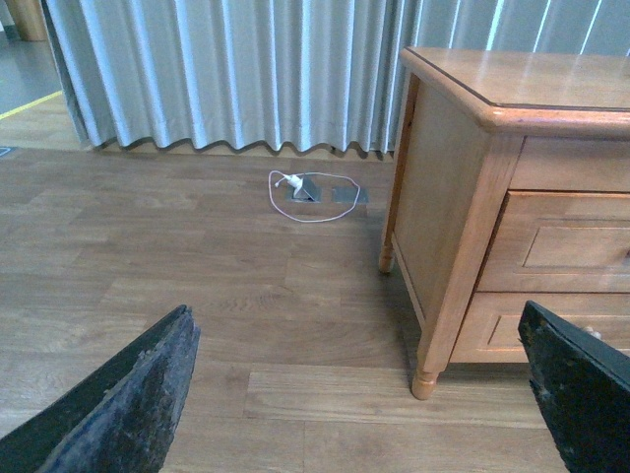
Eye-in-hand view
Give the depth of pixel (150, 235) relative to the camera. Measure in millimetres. 1108 millimetres.
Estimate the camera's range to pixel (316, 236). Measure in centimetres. 113.1 centimetres.
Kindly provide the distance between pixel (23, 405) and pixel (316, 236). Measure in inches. 29.4 inches.
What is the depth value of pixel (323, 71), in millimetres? 1444 millimetres.
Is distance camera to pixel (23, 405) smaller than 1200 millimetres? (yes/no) Yes.
